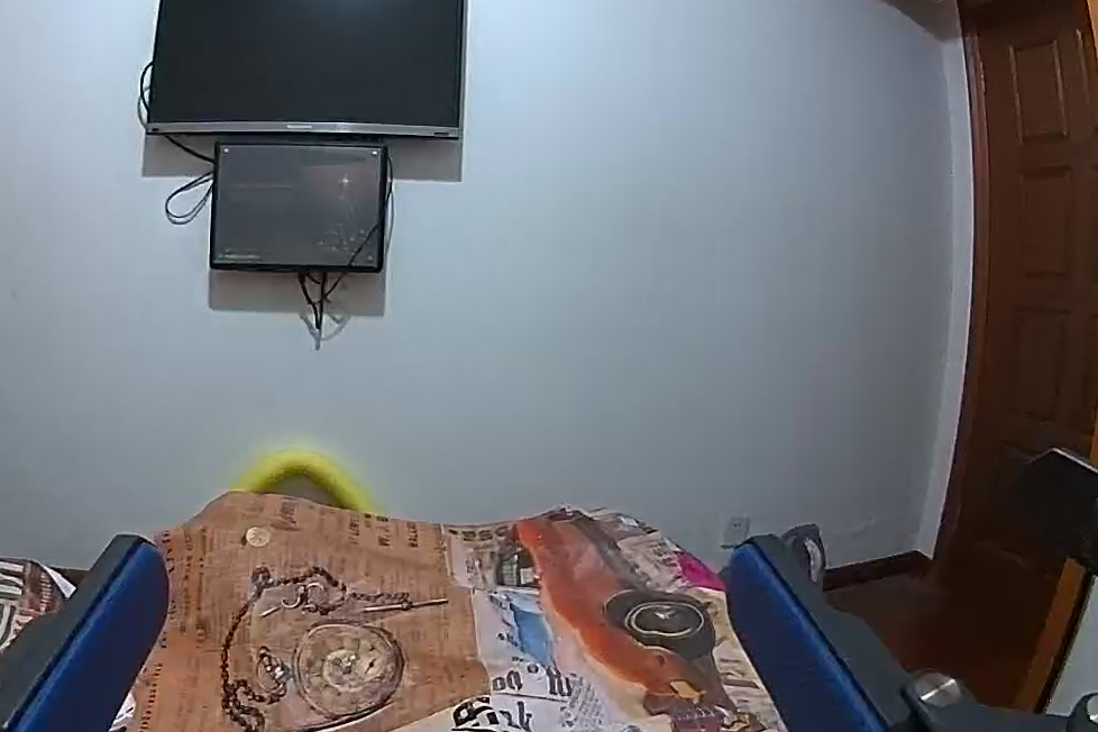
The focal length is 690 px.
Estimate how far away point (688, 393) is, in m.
1.759
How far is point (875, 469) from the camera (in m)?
1.907
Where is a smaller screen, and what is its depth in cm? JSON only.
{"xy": [298, 207], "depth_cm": 148.2}
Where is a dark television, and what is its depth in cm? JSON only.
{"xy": [309, 49], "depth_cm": 144.3}
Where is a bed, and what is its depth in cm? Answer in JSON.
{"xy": [357, 726], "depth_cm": 63.3}
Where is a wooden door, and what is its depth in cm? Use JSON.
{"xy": [1042, 300], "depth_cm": 147.1}
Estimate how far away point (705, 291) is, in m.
1.731
